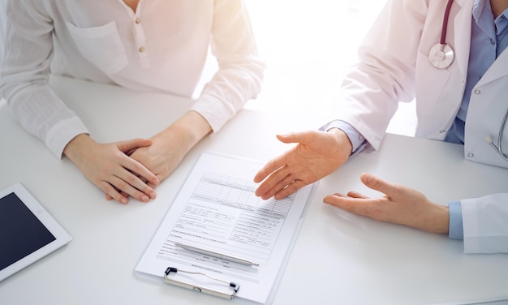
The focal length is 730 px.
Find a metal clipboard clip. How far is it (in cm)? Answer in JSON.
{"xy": [201, 288], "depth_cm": 112.1}
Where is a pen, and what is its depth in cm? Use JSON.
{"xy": [216, 255], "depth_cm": 116.4}
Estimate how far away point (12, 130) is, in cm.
141.3
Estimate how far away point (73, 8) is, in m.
1.373
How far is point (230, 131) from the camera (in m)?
1.398
